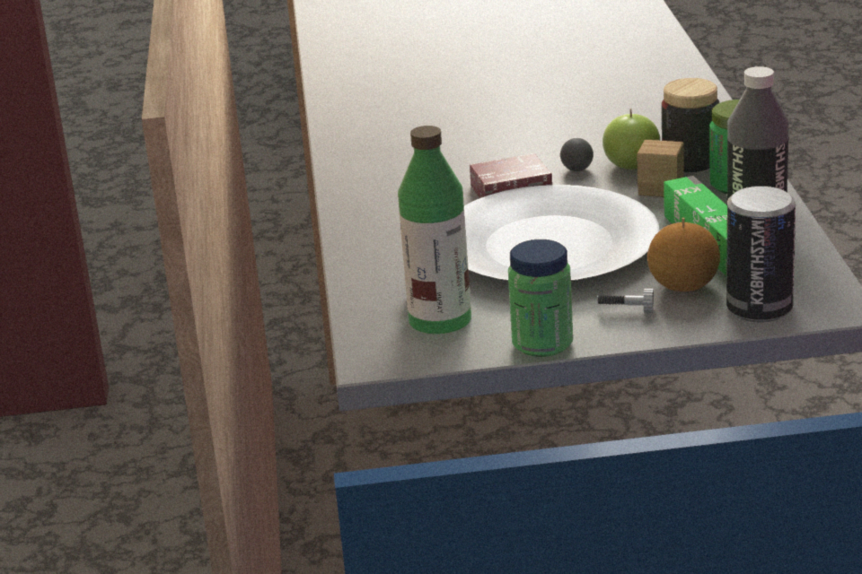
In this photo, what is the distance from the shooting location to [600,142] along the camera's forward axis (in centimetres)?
221.6

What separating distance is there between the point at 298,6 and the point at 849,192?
1.858 metres

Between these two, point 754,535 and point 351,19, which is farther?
point 351,19

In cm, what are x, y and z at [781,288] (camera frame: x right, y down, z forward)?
(34.5, 0.1, 177.2)

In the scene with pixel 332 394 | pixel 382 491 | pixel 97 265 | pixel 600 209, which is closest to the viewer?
pixel 382 491

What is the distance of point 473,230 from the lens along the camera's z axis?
1.998m

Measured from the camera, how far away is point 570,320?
1.754 meters

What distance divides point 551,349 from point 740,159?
328 mm

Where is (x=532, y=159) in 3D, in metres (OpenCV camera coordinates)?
(0.120, -0.150, 2.114)

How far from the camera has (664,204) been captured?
200.7 cm

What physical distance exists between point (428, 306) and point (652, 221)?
1.017 feet

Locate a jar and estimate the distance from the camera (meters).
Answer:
(540, 298), 1.722 meters

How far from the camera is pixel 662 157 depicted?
2039 millimetres

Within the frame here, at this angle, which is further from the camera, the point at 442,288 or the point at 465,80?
the point at 465,80

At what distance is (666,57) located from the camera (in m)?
2.456

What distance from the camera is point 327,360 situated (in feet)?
11.616

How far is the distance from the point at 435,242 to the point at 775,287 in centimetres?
33.7

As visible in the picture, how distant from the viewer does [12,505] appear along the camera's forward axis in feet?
10.713
